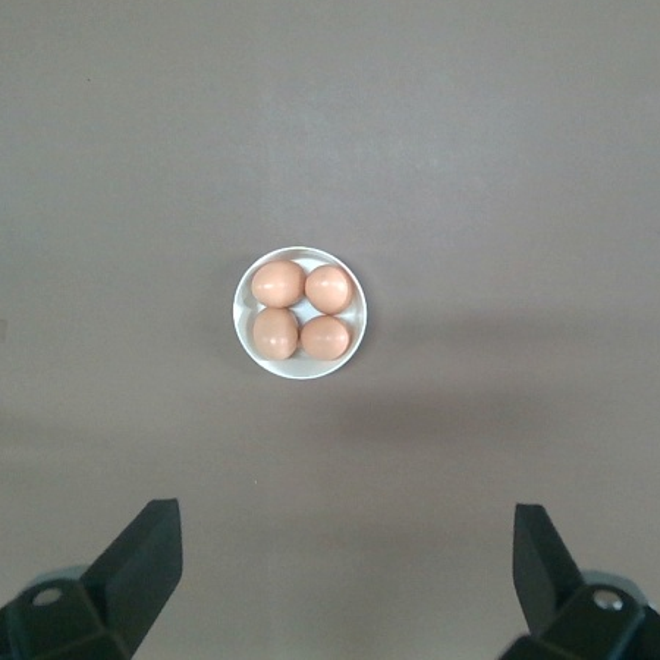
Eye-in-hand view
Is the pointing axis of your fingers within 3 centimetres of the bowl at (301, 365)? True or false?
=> False
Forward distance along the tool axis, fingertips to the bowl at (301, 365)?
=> Approximately 35.5 centimetres
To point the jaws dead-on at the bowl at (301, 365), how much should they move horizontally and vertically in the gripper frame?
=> Left 6.8 centimetres, down 3.2 centimetres
